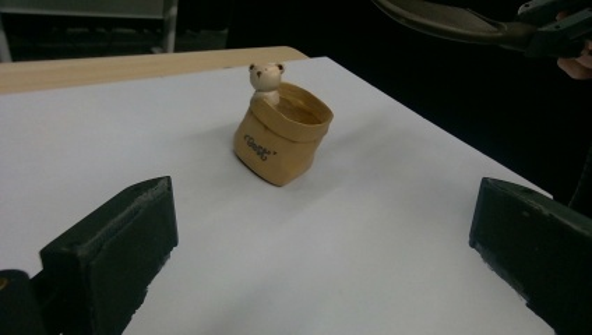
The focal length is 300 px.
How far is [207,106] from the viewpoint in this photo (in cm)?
37.1

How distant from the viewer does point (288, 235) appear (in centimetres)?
26.5

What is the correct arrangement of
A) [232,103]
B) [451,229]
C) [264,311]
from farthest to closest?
[232,103]
[451,229]
[264,311]

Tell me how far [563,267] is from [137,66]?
48.7 cm

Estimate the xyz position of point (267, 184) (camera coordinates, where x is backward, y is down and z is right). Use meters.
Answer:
(-0.302, 0.017, -0.029)

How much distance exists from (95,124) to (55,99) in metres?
0.051

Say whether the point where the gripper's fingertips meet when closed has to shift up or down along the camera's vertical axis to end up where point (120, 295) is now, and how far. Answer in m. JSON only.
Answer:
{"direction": "down", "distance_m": 0.019}

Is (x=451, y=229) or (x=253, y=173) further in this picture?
(x=451, y=229)

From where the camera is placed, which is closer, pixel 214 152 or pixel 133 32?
pixel 214 152

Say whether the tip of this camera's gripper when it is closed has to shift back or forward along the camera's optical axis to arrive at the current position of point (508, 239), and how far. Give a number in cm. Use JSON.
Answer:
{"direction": "back", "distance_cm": 3.8}

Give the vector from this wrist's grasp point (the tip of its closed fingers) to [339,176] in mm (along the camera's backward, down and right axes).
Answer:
(-241, 3, 42)

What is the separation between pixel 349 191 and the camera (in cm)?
34.0

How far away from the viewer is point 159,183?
0.080m

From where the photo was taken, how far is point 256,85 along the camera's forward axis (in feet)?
0.866

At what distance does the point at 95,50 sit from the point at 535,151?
214.8cm

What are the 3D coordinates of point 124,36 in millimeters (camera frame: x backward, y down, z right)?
(-1851, -804, -1054)

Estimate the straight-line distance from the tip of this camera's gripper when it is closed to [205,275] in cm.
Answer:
14.1

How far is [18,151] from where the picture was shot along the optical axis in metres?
0.237

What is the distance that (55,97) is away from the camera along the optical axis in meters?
0.294

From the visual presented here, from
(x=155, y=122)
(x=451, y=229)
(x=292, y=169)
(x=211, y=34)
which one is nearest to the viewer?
(x=292, y=169)

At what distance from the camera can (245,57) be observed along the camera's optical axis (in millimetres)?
572

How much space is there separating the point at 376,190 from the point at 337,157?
6.4cm

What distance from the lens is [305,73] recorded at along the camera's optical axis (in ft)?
1.823

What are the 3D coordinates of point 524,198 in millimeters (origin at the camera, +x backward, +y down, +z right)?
(-73, 8, 56)

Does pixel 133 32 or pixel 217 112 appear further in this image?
pixel 133 32

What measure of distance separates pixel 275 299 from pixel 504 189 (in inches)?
7.05

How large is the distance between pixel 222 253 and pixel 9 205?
146 millimetres
